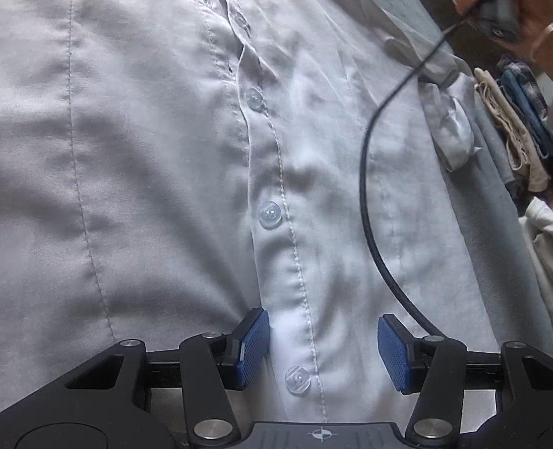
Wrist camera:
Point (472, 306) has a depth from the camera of 0.265 meters.
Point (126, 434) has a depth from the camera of 0.058 meters.
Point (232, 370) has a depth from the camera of 0.099 meters.
